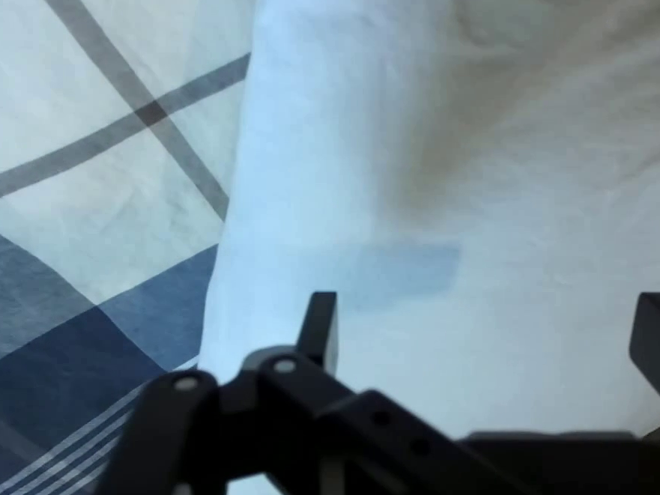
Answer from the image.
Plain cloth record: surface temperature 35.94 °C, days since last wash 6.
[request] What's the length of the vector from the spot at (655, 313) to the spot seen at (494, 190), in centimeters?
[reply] 7 cm
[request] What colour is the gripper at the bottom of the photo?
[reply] Black
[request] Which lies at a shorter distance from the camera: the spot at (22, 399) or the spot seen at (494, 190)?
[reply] the spot seen at (494, 190)
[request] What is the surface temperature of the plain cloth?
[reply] 35.94 °C
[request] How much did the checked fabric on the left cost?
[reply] Can't tell from the photo
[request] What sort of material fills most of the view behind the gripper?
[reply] Fabric, like bedding
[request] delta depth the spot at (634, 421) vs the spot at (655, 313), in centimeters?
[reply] 18 cm
